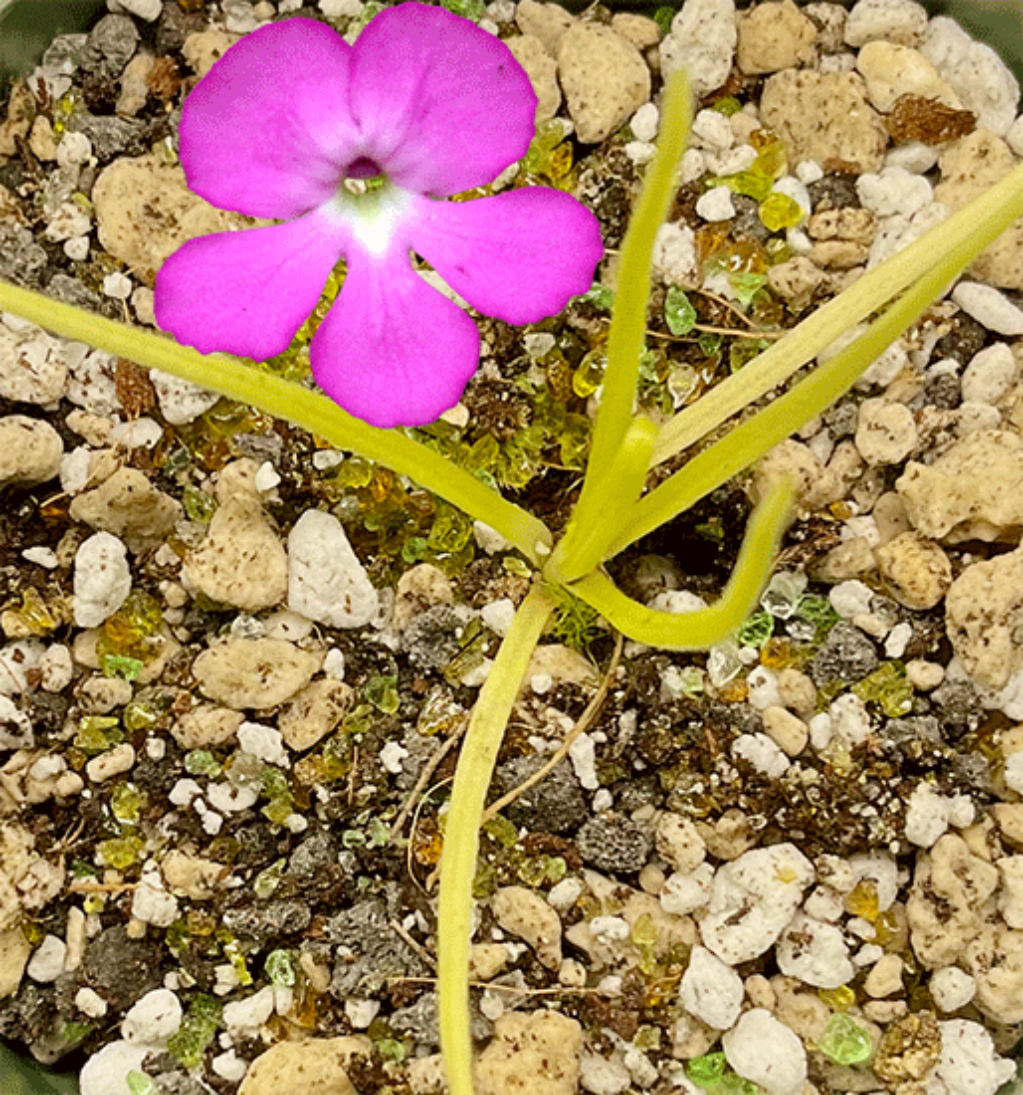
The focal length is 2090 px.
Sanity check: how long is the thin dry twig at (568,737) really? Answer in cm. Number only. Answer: 1.7
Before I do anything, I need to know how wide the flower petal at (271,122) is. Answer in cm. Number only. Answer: 1.4
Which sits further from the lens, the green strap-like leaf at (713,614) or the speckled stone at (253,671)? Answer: speckled stone
